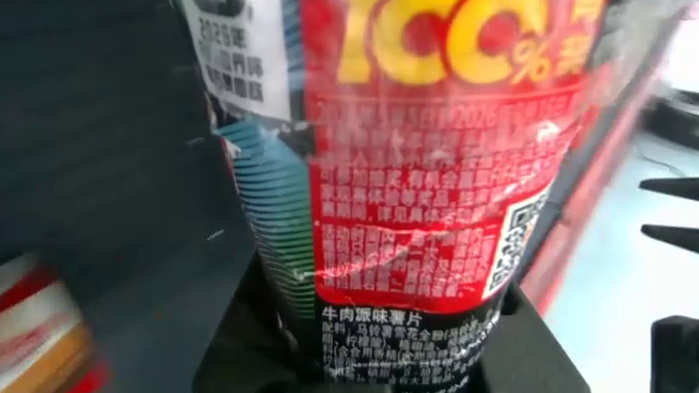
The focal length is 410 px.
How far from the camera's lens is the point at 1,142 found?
24.3cm

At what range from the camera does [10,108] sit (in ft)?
0.79

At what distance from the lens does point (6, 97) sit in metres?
0.24

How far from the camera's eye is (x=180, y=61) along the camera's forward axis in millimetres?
329

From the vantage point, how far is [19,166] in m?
0.26

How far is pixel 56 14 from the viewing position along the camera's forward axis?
0.797 feet

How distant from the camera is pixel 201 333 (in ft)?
1.31

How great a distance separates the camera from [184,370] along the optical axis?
368 millimetres

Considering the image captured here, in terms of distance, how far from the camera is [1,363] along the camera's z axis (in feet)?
0.79
